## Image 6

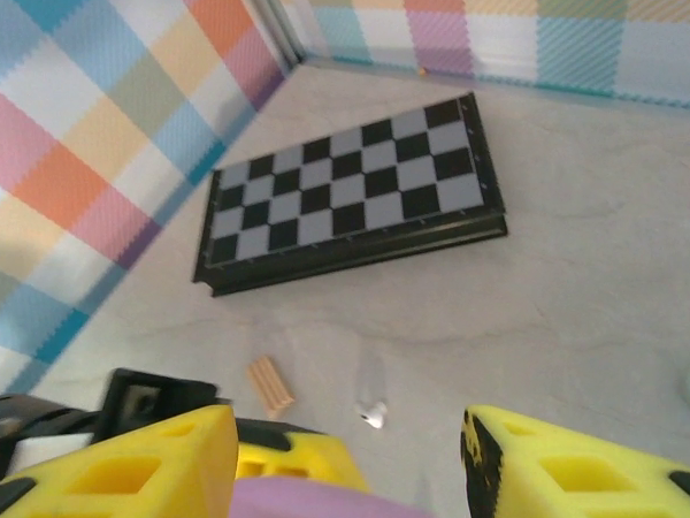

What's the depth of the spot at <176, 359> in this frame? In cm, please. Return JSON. {"value_cm": 53.3}
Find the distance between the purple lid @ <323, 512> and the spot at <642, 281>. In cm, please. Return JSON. {"value_cm": 39.6}
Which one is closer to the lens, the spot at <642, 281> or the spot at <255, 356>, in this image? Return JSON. {"value": "spot at <642, 281>"}
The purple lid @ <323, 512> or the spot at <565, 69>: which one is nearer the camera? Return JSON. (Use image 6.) {"value": "purple lid @ <323, 512>"}
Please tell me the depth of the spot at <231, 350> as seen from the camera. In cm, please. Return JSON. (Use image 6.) {"value_cm": 51.2}
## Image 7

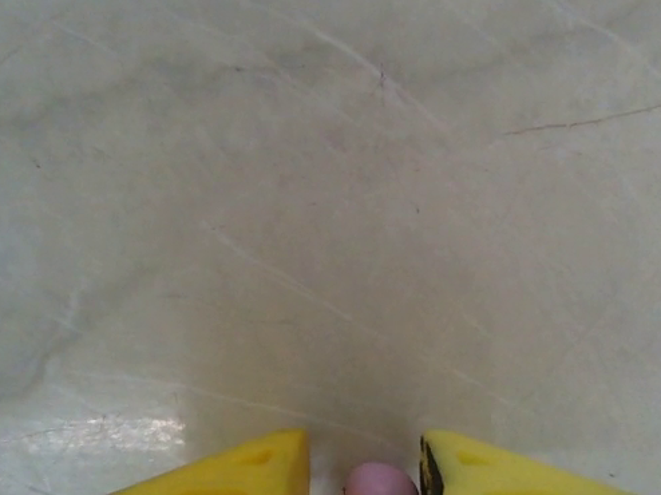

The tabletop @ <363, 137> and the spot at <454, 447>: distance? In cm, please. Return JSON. {"value_cm": 5.0}
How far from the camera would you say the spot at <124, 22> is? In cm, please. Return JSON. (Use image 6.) {"value_cm": 58.8}
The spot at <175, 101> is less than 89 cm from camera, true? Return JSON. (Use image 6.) {"value": true}
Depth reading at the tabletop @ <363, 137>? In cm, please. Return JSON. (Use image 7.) {"value_cm": 8.1}
